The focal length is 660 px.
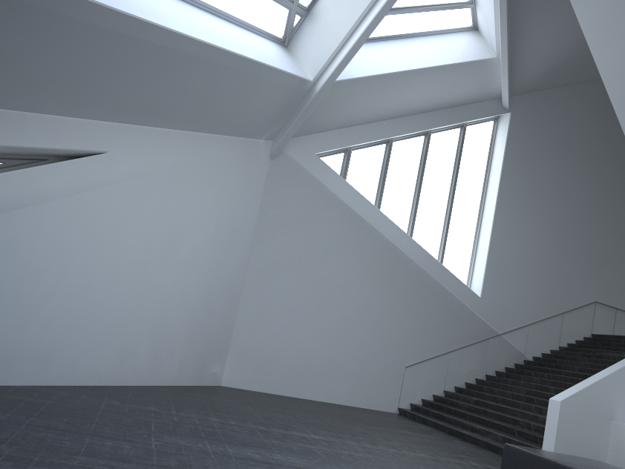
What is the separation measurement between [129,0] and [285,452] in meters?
6.26

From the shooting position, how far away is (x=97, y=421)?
7614mm

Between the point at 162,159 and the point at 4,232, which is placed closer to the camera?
the point at 4,232

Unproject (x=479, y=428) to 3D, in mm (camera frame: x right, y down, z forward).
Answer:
(3636, 4235, 14267)

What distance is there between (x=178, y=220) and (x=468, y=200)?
10.7 meters

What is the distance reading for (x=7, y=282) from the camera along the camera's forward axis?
8.64 meters

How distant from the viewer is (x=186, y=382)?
13.7 m

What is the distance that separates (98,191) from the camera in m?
10.1

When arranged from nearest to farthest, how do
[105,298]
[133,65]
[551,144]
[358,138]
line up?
1. [133,65]
2. [105,298]
3. [358,138]
4. [551,144]

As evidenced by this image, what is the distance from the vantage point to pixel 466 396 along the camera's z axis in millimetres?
17299

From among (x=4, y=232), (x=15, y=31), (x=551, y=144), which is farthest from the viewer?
(x=551, y=144)

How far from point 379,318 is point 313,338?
2.09 metres

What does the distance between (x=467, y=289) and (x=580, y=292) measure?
504 cm

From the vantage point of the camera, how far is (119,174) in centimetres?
1063

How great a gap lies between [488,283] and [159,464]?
1522 cm

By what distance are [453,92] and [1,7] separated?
1351cm

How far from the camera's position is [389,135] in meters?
18.1

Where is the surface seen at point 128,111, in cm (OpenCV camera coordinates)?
(-295, -198, 1065)

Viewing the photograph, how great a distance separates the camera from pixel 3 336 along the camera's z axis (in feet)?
28.6

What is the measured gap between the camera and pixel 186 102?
458 inches

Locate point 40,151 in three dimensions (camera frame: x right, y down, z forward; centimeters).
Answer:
(-387, -118, 941)

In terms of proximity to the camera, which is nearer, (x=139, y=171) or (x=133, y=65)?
(x=133, y=65)

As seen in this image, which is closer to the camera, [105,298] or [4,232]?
[4,232]
